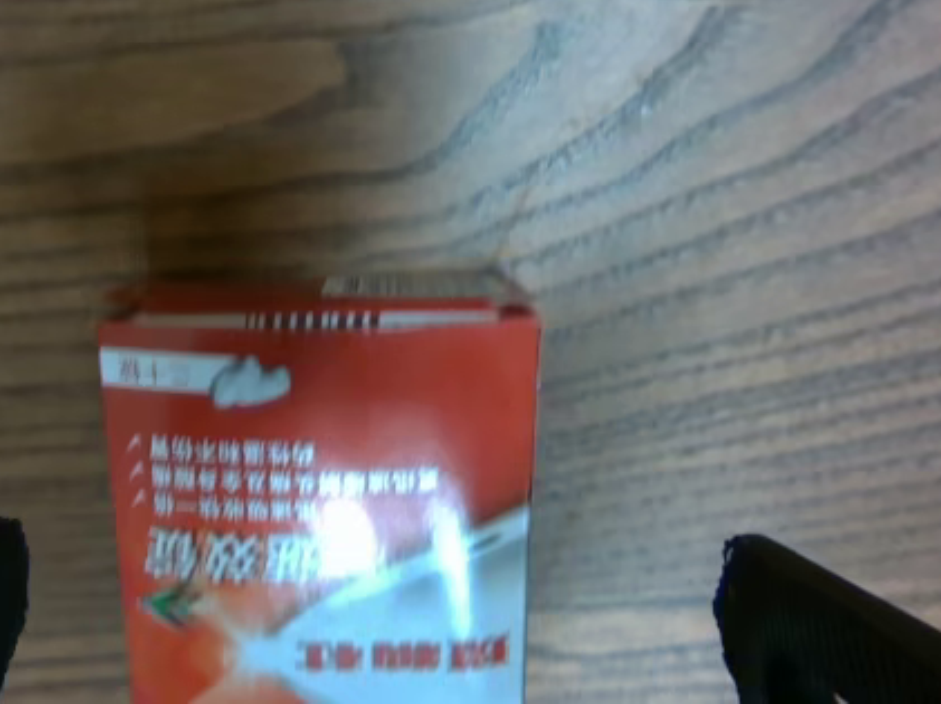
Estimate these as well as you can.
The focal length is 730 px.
What distance lies between the red carton located at <318, 403> and the tips of the gripper? Report lengths in meters.
0.027 metres
